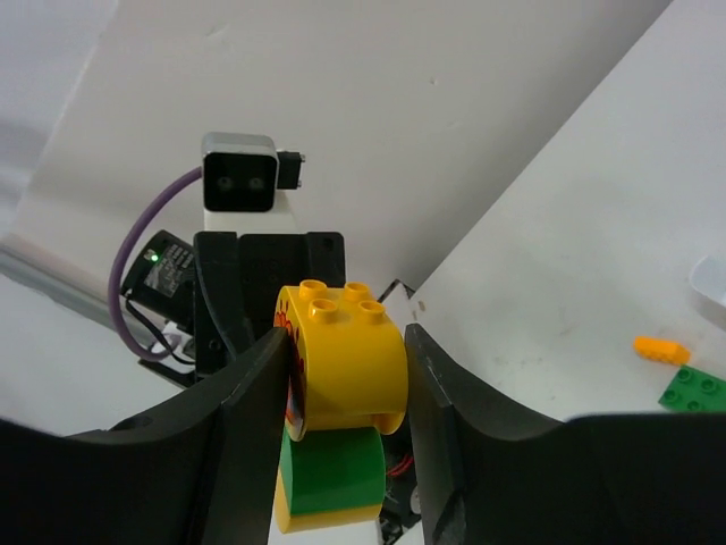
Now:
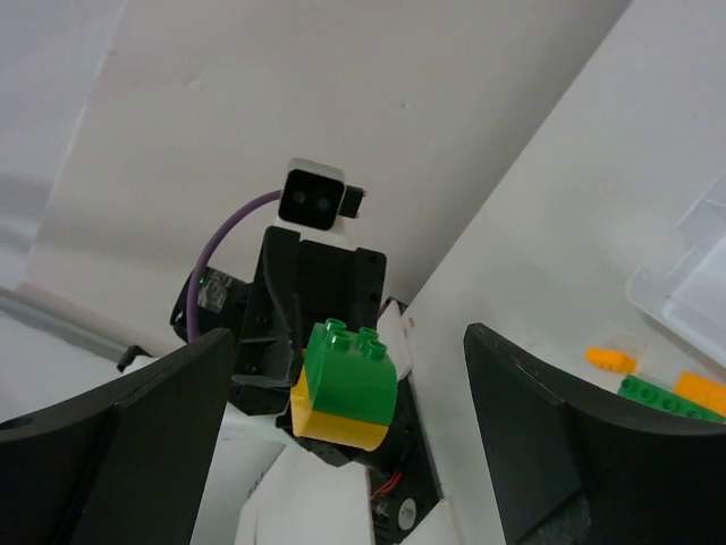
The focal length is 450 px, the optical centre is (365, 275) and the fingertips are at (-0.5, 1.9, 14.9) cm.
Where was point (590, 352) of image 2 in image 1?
[639, 342]
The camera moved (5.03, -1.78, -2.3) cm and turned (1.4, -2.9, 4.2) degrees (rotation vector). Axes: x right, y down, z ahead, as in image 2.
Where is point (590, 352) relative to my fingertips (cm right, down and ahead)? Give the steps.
Match in image 1: (639, 342)
Lens distortion: small
With the camera's turn undone = (639, 342) rotated by (-1.4, 2.9, -4.2) degrees = (677, 334)
Disparity in x = 677 − 590 = 87 px
Pixels from centre = 677 − 365 = 312 px
Depth = (focal length × move right − pixels from centre × move ahead) / disparity = (450 × 5.03 − 312 × (-2.3)) / 87 = (2263.5 − (-717.6)) / 87 = 2981.1 / 87 = 34.3 cm
Right of the camera ≈ 17.3 cm
Down from the camera ≈ 5.9 cm
From the fingertips = (right, down, depth) − fingertips = (17.3, 5.9, 34.3) − (-0.5, 1.9, 14.9) = (17.8, 4.0, 19.4) cm
Between the fingers? no
